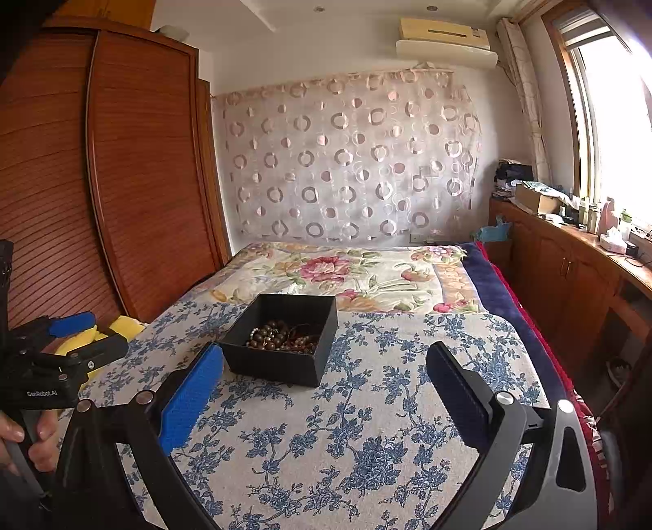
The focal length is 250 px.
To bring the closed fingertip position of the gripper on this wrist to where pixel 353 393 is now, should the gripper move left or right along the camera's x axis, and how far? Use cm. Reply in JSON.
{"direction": "right", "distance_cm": 3.2}

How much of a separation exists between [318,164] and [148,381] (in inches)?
79.84

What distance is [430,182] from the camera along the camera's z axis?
1.856 m

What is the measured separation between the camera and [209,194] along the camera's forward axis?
131.7 centimetres

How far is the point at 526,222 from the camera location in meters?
1.256

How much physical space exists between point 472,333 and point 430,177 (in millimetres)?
1868

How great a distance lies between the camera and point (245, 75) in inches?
67.10

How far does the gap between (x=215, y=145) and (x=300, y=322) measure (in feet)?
7.697

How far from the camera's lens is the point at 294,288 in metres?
1.086

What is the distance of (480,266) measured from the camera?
3.616 ft

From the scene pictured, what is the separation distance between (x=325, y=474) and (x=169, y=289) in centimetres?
116.0

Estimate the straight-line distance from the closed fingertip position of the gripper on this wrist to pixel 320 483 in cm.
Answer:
16.0

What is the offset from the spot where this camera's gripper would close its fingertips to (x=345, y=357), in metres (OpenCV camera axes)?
(0.027, 0.075, 0.198)

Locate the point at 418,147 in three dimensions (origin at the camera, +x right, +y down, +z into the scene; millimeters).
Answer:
(759, -1033, 1754)

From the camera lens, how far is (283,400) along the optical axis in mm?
268

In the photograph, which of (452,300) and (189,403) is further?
(452,300)

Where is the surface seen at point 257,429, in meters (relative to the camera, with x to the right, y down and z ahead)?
(-0.074, 0.170, 0.231)

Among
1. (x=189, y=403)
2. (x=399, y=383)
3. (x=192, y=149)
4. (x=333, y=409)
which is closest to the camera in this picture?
(x=189, y=403)

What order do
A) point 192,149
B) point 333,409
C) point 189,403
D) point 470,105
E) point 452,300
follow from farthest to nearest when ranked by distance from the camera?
1. point 470,105
2. point 192,149
3. point 452,300
4. point 333,409
5. point 189,403

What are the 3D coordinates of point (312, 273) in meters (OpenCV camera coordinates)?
(-0.062, -0.006, 1.256)

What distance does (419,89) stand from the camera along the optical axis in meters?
1.525

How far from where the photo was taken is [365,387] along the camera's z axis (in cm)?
27.7

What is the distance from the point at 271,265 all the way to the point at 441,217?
4.829ft

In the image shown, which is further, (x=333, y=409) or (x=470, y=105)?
(x=470, y=105)

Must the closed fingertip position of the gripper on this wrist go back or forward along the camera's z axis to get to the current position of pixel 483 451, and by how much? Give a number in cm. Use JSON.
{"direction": "back", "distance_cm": 8.4}

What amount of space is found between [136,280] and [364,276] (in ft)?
3.388
